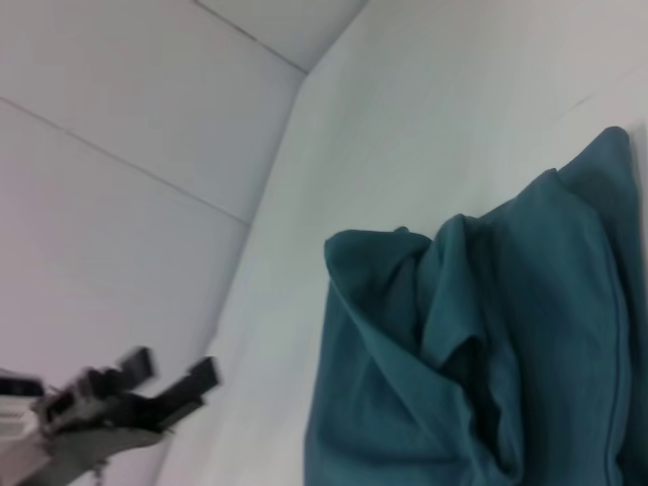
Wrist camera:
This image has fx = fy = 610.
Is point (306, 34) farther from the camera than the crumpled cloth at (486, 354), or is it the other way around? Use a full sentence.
Depth comparison of point (306, 34) and the crumpled cloth at (486, 354): the farther is point (306, 34).

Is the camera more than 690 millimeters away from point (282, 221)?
yes

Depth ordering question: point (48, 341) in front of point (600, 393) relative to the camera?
no

